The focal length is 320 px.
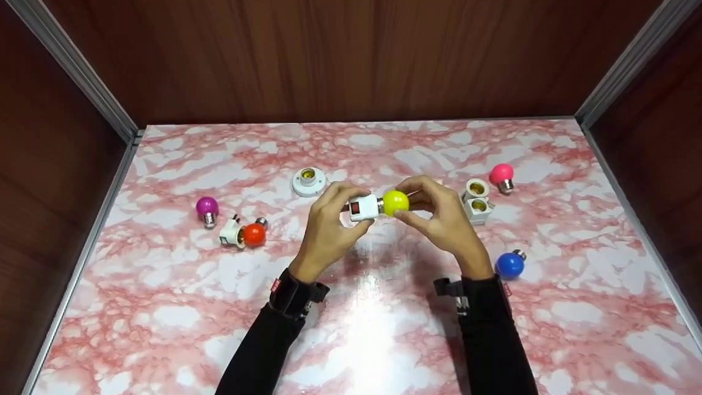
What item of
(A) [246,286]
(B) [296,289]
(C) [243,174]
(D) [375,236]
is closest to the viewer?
(B) [296,289]

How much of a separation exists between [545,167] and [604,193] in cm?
12.4

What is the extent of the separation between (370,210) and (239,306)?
0.304 metres

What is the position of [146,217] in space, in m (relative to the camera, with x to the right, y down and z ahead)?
(-0.439, 0.043, 0.670)

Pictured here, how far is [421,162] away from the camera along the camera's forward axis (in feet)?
2.501

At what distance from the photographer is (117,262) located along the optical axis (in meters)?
0.612

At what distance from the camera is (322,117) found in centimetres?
84.2

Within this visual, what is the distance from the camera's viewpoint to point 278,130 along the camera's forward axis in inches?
32.18

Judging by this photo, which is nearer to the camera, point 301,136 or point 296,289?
point 296,289

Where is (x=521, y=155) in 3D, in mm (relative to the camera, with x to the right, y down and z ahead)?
(401, -98, 780)

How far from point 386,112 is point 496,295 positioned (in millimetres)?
544

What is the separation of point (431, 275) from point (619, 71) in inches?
25.03

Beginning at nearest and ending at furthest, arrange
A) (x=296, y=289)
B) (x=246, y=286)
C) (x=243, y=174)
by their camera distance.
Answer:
(x=296, y=289)
(x=246, y=286)
(x=243, y=174)

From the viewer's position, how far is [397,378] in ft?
1.692

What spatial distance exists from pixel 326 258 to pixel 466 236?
0.666ft

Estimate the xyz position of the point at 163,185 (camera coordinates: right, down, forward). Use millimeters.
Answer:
(-430, -27, 718)

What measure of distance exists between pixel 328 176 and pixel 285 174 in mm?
101

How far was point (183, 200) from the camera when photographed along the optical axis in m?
0.698

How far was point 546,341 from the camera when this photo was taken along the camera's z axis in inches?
21.77

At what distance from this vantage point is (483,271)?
0.461 meters

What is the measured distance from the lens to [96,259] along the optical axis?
2.023 ft

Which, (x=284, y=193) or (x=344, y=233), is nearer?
(x=344, y=233)

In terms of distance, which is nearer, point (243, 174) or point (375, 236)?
point (375, 236)
